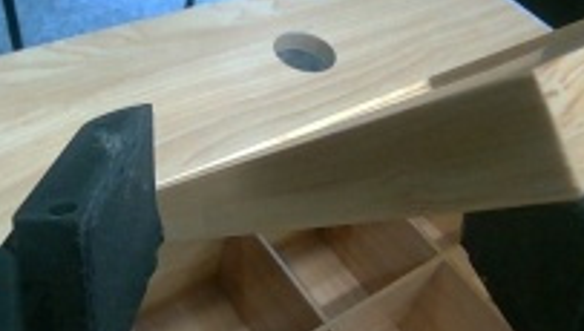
Q1. Pick the farther one: pixel (30, 174) or pixel (409, 84).
A1. Pixel (409, 84) is further.

Q2. pixel (217, 326) or pixel (375, 73) nearer to camera
A2. Pixel (217, 326), it seems.

Q3. Please report the distance between the lens and pixel (329, 266). Use centimeters.
A3. 35.2 cm.

Q4. Where along the depth axis is pixel (358, 56), counting from the camera? Use centimeters.
A4. 50.2 cm from the camera.

Q5. how far apart pixel (329, 266) and pixel (87, 30)
Use centimeters.
A5. 115.9 cm or so.

Q6. How far apart, point to point, are pixel (30, 174) and pixel (217, 326)? Use centimeters.
A6. My estimate is 14.4 cm.

